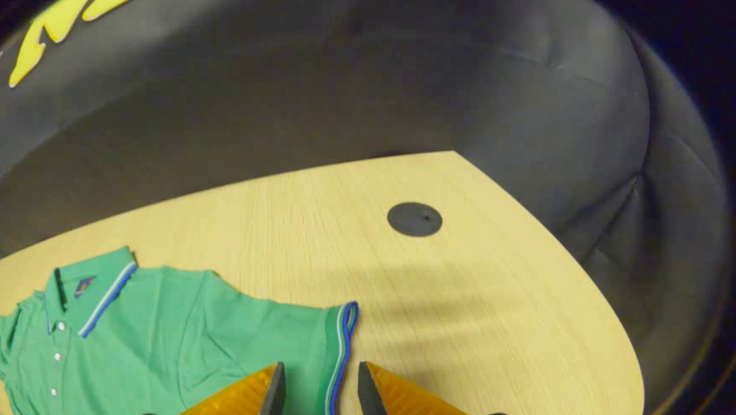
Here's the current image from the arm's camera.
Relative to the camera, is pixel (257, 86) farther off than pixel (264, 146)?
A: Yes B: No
B: No
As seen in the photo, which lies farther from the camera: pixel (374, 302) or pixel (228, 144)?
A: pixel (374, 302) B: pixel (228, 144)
B: pixel (228, 144)
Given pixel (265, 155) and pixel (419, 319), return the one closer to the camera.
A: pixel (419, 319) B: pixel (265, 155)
A: pixel (419, 319)
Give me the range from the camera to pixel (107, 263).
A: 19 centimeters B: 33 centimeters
A: 19 centimeters
